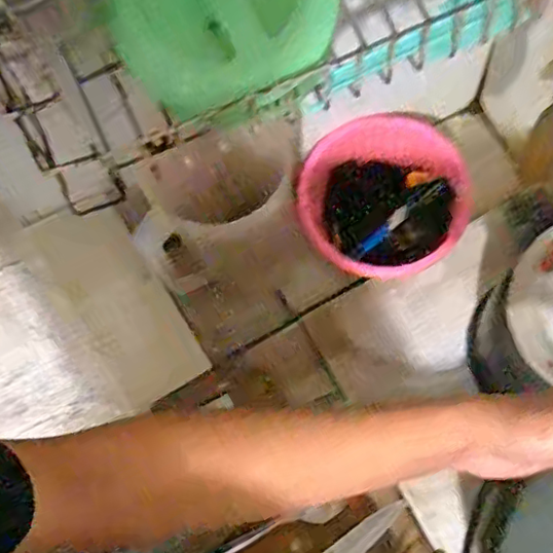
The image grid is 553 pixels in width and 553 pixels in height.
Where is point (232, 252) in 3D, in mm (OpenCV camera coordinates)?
(-54, -26, 828)

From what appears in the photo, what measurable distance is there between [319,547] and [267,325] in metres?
0.365

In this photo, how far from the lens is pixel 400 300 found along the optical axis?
85.2cm

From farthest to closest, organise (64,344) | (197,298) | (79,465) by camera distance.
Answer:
(64,344)
(197,298)
(79,465)

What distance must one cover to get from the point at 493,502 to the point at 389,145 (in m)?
0.493

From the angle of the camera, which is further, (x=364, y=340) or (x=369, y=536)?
(x=364, y=340)

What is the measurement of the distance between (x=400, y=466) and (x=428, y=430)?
0.030 meters

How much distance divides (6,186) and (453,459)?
57.0 centimetres

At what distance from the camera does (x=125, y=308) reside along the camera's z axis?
0.984m

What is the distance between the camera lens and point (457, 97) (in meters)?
0.908

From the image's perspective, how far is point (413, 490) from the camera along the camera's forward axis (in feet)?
2.352

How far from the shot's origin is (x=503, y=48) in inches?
33.80

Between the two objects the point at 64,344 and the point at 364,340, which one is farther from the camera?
the point at 64,344

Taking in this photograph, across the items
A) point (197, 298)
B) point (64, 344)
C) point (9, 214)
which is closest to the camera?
point (9, 214)

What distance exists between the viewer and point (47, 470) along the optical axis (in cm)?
32.4

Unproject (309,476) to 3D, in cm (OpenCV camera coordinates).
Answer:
(2.0, 12.2, 35.6)

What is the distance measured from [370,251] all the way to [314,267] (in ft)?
0.285

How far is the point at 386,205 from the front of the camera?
2.827 ft

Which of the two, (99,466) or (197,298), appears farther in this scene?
(197,298)

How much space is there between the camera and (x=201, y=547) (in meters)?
0.559

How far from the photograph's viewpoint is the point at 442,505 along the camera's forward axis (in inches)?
27.65

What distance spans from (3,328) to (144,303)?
20.0 cm

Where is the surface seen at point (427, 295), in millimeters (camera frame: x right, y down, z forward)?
(212, 27, 845)
